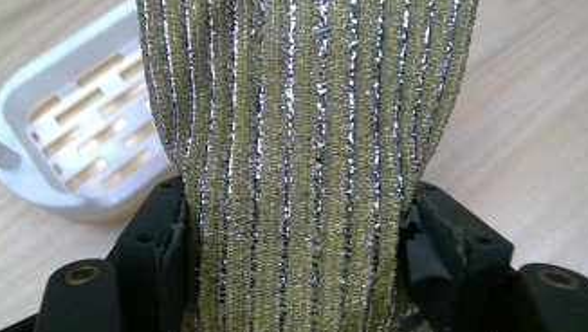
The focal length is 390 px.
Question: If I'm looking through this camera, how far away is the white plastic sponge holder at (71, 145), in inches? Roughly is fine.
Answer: The camera is 6 inches from the white plastic sponge holder at (71, 145).

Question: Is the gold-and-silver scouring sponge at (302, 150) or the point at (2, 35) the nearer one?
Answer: The gold-and-silver scouring sponge at (302, 150).

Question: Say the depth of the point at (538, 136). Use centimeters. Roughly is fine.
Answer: About 18 centimeters.

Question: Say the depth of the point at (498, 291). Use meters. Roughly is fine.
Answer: Maybe 0.07 meters.

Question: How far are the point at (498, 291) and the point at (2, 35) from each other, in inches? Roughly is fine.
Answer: Approximately 9 inches.

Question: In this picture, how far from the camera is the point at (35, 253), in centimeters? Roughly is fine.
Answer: The point at (35, 253) sits about 15 centimeters away.

